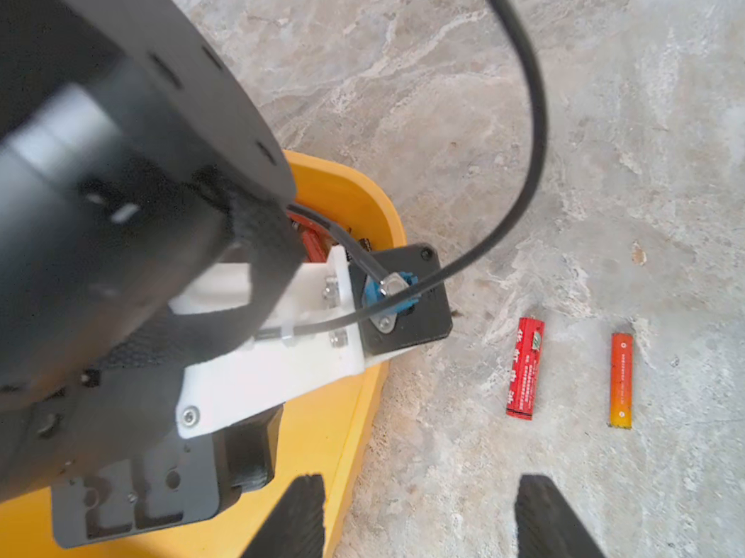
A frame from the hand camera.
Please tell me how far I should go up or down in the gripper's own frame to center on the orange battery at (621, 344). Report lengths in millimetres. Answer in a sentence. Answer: The gripper's vertical error to the orange battery at (621, 344), expressed in its own frame, is 73 mm down.
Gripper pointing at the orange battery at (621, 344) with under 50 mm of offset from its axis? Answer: no
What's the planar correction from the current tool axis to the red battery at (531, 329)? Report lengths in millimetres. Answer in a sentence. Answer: Aligning the claw with the red battery at (531, 329) in gripper coordinates takes 58 mm right and 72 mm down.
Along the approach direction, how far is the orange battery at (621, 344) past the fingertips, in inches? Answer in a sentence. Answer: Along where the gripper points, the separation between its tips and the orange battery at (621, 344) is 5.2 in.
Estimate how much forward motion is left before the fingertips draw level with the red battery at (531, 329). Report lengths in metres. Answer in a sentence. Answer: For the fingertips to be even with the red battery at (531, 329), the arm must advance 0.141 m.
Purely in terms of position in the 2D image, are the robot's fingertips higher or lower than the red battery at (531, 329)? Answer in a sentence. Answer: In the 2D image, the robot's fingertips appear lower than the red battery at (531, 329).
